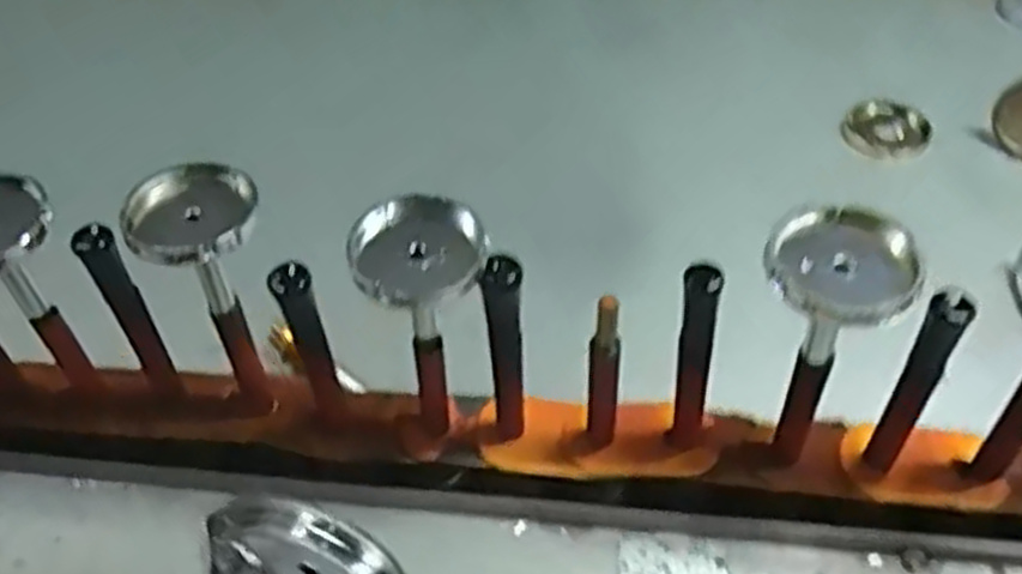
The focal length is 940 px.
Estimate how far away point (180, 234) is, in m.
0.469
